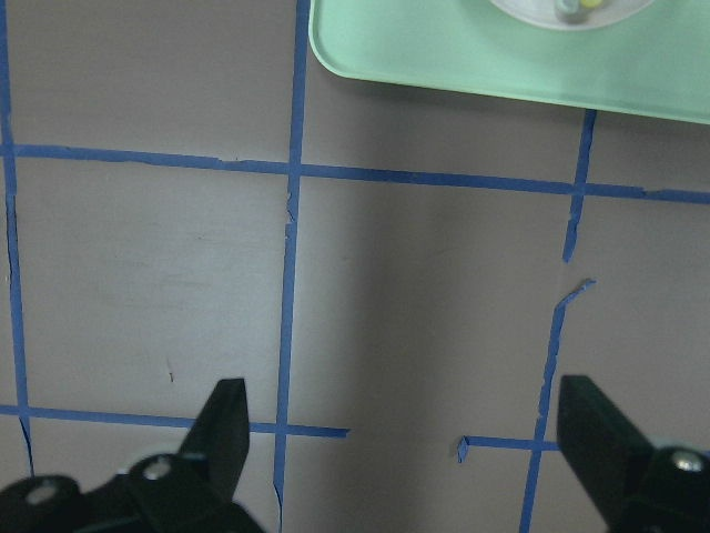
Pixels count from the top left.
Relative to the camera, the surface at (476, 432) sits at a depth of 47.9 centimeters.
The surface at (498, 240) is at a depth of 44.1 centimeters.
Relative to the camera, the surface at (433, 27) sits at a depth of 40.3 centimeters.
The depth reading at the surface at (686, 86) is 41.1 centimeters.
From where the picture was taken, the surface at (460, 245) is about 44.2 centimeters away.
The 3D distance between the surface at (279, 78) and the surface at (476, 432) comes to 35.5 centimeters.
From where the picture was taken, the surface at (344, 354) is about 46.3 centimeters away.
